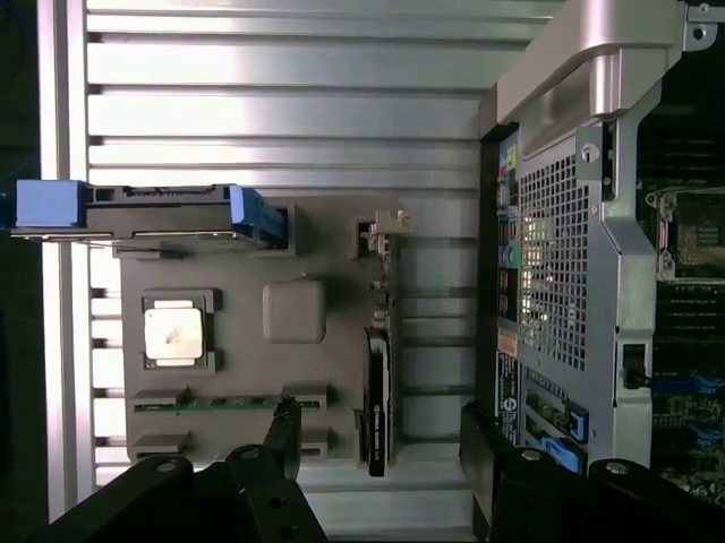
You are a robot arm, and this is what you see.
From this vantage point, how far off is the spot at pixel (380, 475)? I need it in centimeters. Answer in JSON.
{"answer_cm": 28.5}

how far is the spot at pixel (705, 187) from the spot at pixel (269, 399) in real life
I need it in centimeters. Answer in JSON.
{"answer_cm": 37.5}

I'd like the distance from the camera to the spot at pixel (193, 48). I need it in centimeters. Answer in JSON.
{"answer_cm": 34.7}

